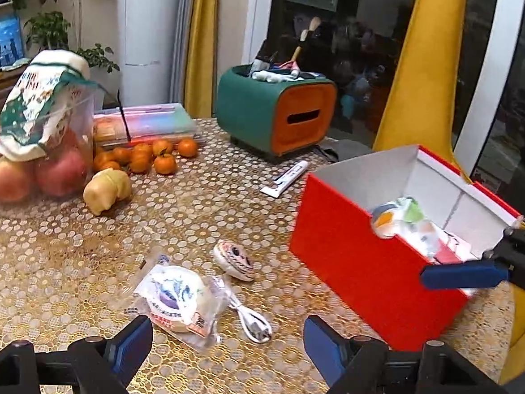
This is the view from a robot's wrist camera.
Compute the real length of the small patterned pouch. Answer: approximately 5.6 cm
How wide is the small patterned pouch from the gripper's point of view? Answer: approximately 3.1 cm
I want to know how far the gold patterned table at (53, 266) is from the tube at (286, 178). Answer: approximately 36.2 cm
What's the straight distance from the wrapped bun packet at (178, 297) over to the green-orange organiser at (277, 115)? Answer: approximately 34.7 cm
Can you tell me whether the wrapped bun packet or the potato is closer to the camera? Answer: the wrapped bun packet
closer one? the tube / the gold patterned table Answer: the gold patterned table
